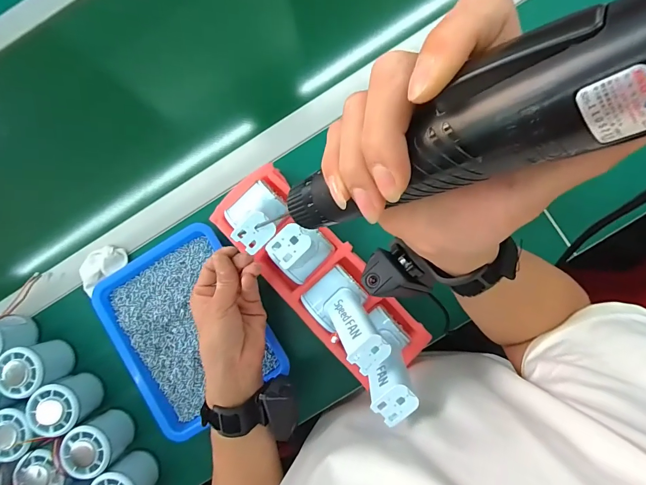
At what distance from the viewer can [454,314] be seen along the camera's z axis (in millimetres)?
380

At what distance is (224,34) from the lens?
1143mm

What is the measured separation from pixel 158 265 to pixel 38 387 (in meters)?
0.185

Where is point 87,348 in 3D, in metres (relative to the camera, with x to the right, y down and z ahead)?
(-0.312, 0.140, 0.475)

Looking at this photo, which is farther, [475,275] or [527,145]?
[475,275]

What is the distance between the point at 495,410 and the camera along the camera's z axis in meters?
0.239

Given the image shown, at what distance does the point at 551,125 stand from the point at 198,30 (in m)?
1.218

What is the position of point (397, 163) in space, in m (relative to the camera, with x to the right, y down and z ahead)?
(0.030, -0.032, 0.147)

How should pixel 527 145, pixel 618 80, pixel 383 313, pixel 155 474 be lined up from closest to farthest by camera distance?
pixel 618 80 → pixel 527 145 → pixel 383 313 → pixel 155 474

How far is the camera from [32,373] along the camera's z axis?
402mm

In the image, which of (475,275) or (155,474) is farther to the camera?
(155,474)

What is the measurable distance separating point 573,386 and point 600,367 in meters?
0.033

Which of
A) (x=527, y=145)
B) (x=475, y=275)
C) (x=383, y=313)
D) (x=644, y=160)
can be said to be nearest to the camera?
(x=527, y=145)

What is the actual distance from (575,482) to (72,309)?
53.4 cm

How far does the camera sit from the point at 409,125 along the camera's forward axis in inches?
5.77

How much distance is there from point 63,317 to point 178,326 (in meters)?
0.159

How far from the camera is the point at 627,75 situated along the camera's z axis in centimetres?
9.3

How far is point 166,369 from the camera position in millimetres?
441

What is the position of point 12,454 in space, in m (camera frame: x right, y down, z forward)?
(-0.348, 0.238, 0.403)

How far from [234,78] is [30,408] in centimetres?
124.6

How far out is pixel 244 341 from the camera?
362mm

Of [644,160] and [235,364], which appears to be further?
[644,160]

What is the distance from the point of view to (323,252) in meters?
0.398
